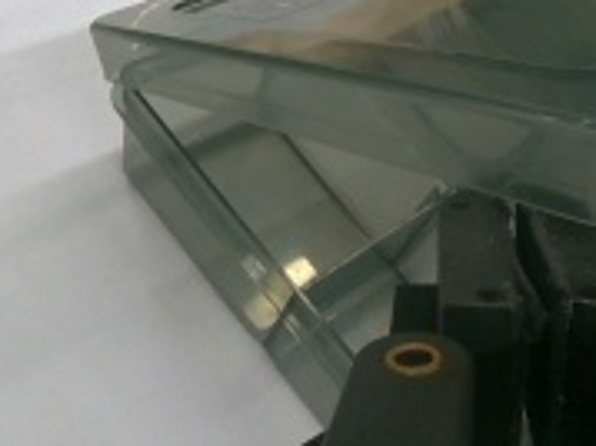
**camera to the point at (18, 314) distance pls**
18.2 cm

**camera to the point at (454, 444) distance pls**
6.0 cm

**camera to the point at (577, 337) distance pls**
7.4 cm

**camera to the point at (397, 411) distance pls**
6.5 cm

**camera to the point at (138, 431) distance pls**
17.5 cm

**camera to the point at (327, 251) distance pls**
20.8 cm

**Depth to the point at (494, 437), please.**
7.7 cm

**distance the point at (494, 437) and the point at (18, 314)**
13.5 cm

